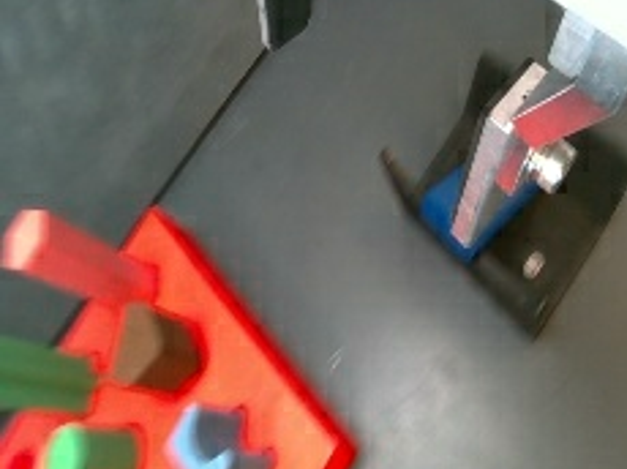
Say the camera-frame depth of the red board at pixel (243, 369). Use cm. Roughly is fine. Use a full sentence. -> Measured from the camera, the red board at pixel (243, 369) is 30 cm away.
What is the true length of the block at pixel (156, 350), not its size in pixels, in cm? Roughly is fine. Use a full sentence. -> End to end, the block at pixel (156, 350) spans about 5 cm.
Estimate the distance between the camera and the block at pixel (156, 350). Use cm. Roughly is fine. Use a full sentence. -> The distance between the lens and the block at pixel (156, 350) is 27 cm.
